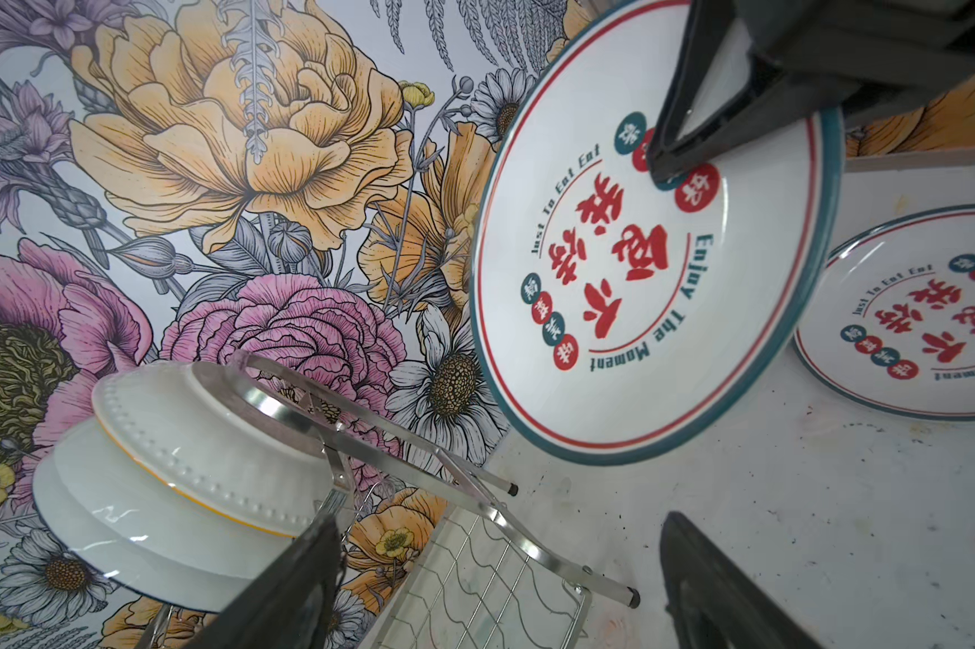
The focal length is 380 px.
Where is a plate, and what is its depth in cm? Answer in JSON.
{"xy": [923, 331], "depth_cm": 32.7}
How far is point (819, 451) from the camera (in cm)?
33.8
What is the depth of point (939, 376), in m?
0.30
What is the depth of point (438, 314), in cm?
60.0
